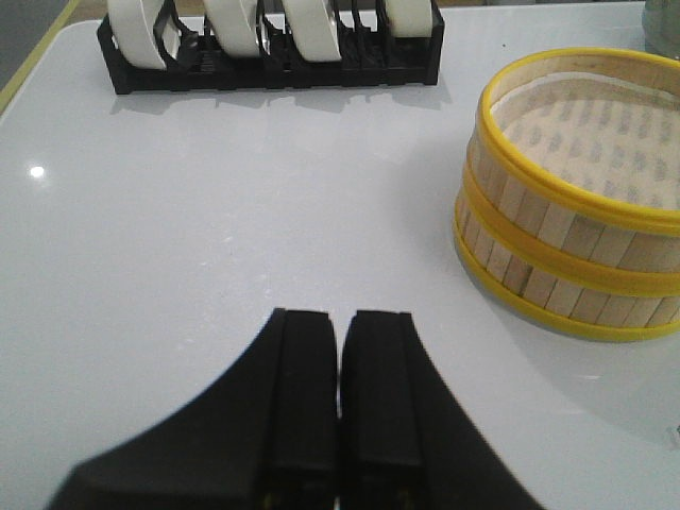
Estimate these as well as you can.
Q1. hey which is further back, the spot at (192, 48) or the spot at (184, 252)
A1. The spot at (192, 48)

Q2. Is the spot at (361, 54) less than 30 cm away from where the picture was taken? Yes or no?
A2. No

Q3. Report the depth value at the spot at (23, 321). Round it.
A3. 41 cm

